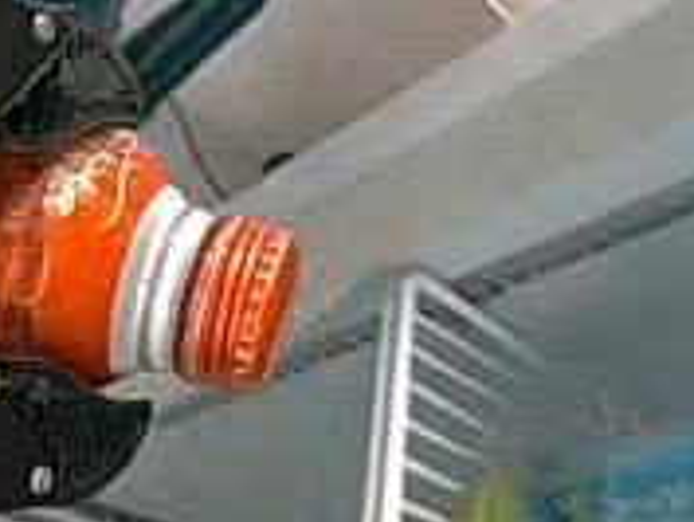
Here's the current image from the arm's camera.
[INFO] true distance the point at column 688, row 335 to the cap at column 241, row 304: 0.324 m
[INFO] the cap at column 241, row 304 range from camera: 0.160 m
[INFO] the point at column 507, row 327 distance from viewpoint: 0.425 m
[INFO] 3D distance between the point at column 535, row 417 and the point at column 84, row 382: 0.322 m
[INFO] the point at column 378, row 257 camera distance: 0.392 m
